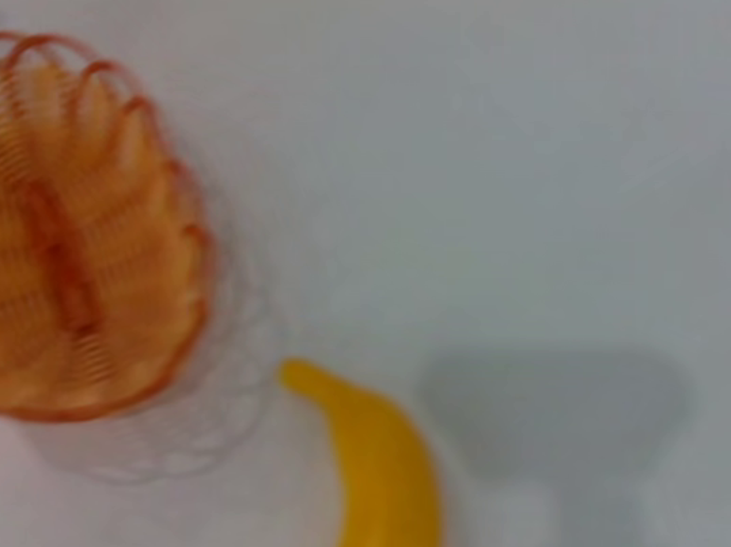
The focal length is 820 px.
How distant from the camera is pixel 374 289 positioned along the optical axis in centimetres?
35.2

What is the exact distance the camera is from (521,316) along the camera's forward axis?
346 millimetres

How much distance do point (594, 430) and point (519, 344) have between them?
0.04 meters

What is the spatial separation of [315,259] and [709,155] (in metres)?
0.19

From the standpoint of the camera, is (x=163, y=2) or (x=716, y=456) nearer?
(x=716, y=456)

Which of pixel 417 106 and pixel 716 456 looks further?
pixel 417 106

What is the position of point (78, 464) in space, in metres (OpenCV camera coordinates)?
(-0.110, 0.073, 0.316)

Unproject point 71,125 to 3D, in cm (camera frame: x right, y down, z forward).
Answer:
(-13.3, -6.7, 37.8)

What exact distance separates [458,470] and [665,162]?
177mm

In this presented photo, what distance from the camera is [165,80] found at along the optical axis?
401 mm

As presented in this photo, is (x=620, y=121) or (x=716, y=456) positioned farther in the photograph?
(x=620, y=121)

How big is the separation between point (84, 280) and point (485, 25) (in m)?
0.23

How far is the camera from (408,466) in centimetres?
29.7

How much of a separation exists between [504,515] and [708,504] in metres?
0.08

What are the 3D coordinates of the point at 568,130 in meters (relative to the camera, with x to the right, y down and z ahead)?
(0.096, -0.067, 0.392)

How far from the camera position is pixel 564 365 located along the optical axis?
336 mm

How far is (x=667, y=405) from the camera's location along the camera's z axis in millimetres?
329

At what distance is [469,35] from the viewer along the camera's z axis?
41.8 cm

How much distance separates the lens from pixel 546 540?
0.30 meters

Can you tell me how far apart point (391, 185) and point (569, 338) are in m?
0.10

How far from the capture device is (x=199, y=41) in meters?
0.41
